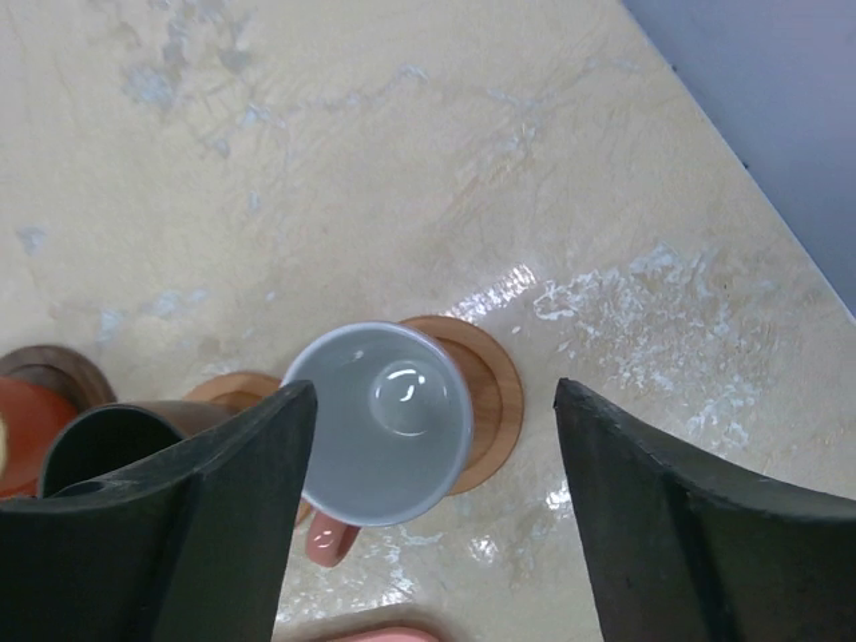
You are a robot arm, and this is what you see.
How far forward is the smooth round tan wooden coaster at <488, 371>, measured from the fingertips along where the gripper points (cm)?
6.9 cm.
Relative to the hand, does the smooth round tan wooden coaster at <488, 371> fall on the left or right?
Right.
